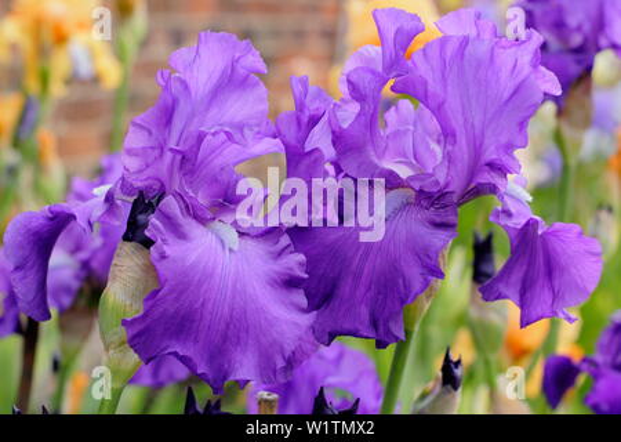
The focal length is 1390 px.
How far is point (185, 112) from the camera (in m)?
0.486
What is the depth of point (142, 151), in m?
0.479
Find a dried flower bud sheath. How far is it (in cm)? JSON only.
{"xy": [123, 307], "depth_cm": 48.8}
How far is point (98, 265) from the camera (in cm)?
62.7
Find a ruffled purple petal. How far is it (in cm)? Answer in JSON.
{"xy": [222, 300], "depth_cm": 45.5}
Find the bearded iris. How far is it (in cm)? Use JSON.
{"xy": [429, 176], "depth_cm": 48.9}
